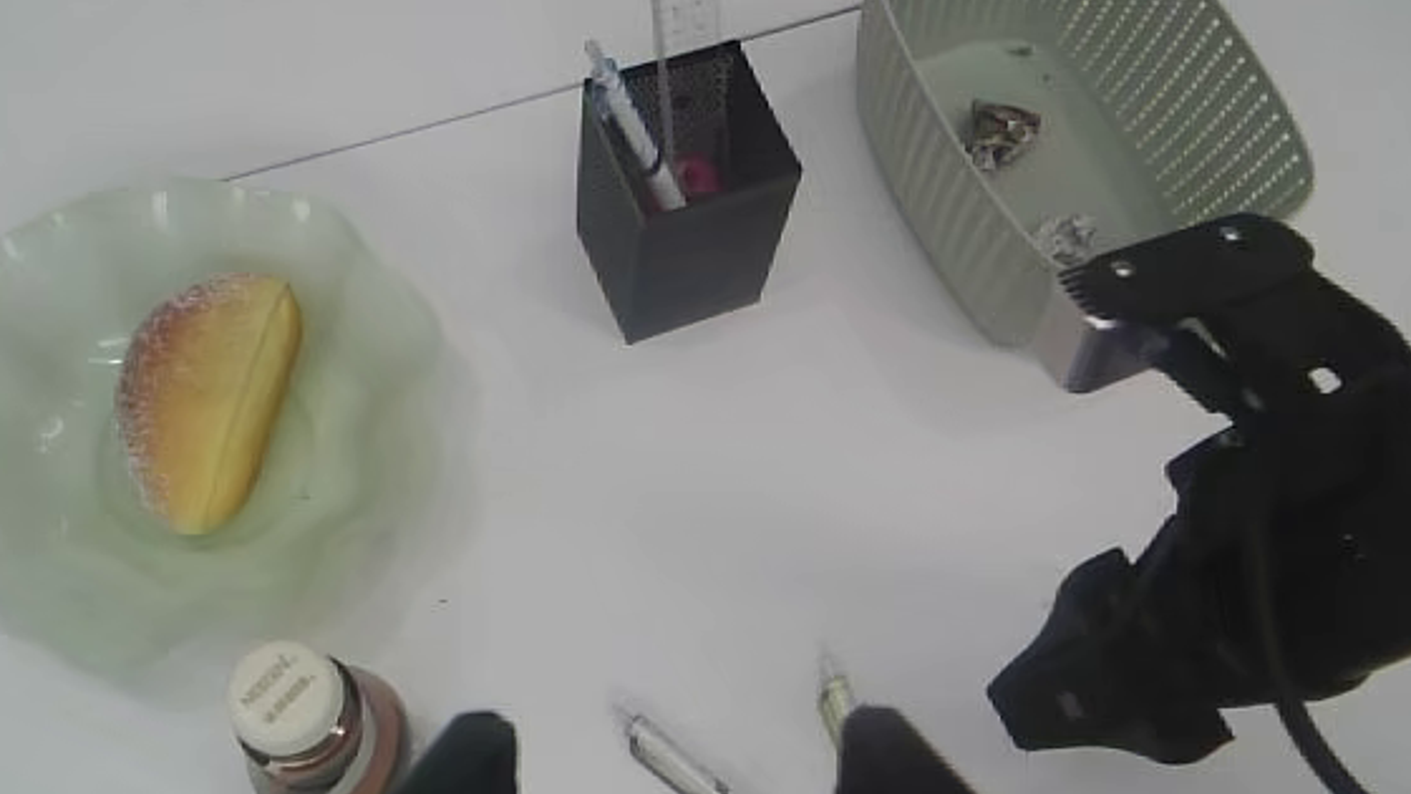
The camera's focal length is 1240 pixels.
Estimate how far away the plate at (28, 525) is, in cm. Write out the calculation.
Actual span ≈ 19.7 cm
Edges: (116, 191), (220, 628)
Span in the image = √((220 - 116)² + (628 - 191)²) = 449 px
Distance = focal length × actual span / span in the image = 1240 × 19.7 / 449 = 54.4 cm
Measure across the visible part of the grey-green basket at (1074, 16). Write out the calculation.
Actual span ≈ 17.3 cm
Edges: (910, 222), (1221, 6)
Span in the image = √((1221 - 910)² + (222 - 6)²) = 379 px
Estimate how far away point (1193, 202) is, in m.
0.622
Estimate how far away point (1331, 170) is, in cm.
67.3
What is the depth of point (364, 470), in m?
0.545
